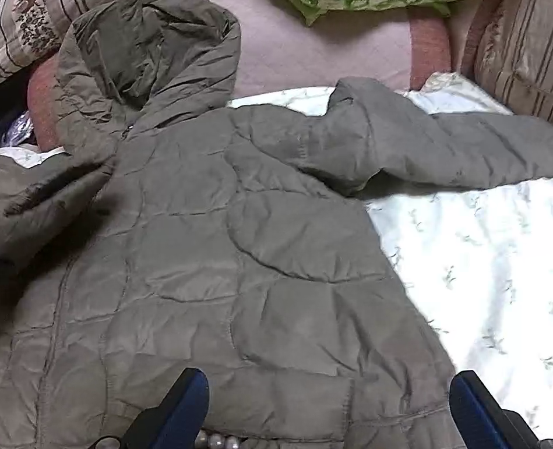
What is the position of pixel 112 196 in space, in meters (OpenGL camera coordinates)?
(-0.179, 0.035, -0.359)

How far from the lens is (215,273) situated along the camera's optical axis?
0.854 ft

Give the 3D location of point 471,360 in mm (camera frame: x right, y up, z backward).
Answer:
(134, -92, -208)

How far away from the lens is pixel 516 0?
1.453 ft

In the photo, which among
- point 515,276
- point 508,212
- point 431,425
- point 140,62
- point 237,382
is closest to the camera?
point 431,425

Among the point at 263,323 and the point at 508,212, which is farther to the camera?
the point at 508,212

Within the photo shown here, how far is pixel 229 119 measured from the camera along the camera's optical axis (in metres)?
0.449

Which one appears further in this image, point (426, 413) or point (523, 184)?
point (523, 184)

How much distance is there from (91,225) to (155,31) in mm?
325

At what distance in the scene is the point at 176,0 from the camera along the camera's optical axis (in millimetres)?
446

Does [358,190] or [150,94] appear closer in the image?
[358,190]

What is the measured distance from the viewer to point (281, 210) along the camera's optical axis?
296 millimetres

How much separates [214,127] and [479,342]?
14.71 inches

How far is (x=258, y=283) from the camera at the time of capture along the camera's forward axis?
24.8 cm

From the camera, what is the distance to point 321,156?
0.314 meters

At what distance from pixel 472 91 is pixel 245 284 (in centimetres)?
55.7

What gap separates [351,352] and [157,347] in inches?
4.98

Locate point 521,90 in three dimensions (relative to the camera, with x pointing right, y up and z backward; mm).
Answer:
(394, 244, -468)

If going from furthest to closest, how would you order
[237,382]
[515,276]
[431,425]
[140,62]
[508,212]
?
[140,62] > [508,212] > [515,276] > [237,382] > [431,425]

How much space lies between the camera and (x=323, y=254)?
0.837 ft

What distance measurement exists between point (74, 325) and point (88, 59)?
1.347 ft

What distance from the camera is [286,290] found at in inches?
9.41

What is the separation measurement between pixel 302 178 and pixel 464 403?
0.842 ft
